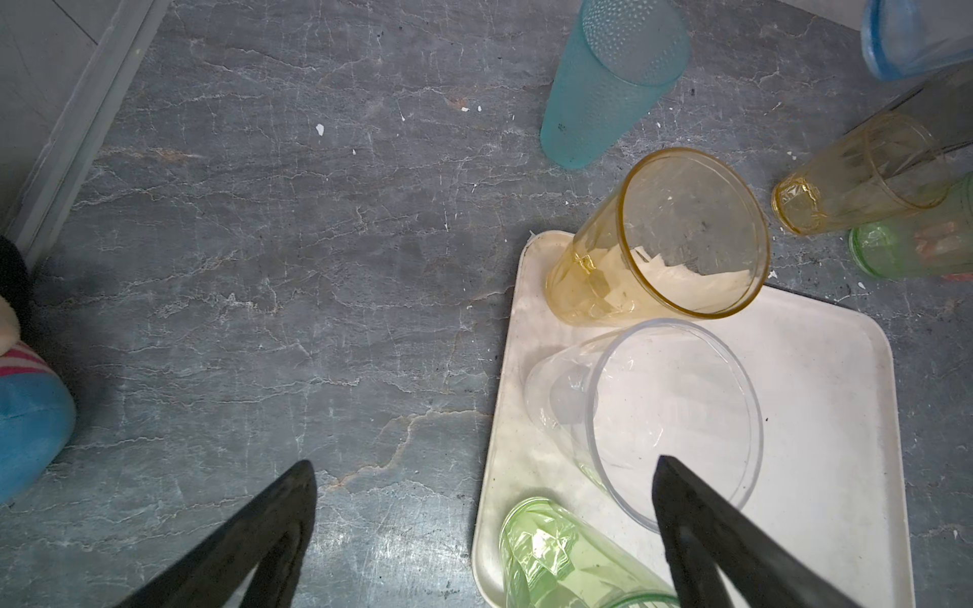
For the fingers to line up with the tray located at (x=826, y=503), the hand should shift 11.9 in to the right.
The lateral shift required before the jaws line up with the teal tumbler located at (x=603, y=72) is 3.0 in to the right.
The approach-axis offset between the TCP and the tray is 5.0 in.
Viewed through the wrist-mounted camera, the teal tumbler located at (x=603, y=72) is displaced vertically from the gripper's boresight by 4.2 in up.
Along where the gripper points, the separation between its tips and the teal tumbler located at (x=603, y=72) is 7.5 in.
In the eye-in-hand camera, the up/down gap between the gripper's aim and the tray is 8.1 in down.
